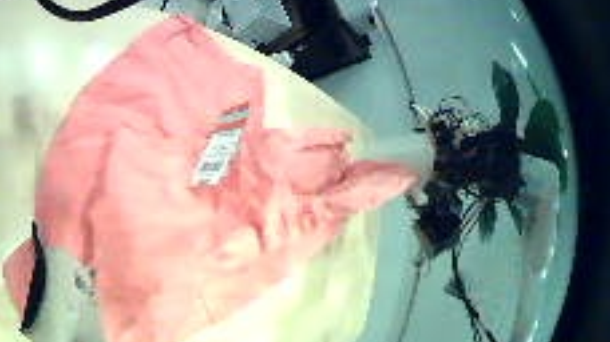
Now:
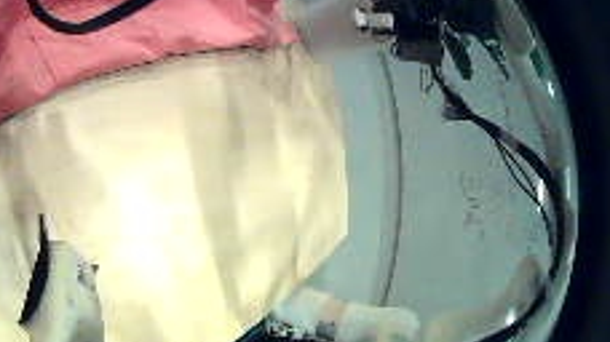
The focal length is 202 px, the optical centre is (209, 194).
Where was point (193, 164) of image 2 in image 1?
[282, 330]
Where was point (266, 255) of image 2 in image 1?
out of view
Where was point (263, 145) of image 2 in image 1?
[323, 298]
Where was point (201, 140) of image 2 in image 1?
[290, 313]
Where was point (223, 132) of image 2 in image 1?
[303, 302]
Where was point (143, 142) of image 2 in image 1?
[260, 328]
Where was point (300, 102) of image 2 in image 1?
[354, 247]
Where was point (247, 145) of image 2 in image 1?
[314, 304]
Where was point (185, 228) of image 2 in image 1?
out of view
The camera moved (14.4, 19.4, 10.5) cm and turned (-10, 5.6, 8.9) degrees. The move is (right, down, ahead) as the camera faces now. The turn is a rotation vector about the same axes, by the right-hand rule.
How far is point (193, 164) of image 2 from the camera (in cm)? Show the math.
Match in image 1: (282, 330)
Lens distortion: too large to triangulate
Depth by eye: about 23.7 cm
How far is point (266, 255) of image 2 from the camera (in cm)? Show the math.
Match in image 1: out of view, so can't triangulate
Depth by eye: about 32.9 cm
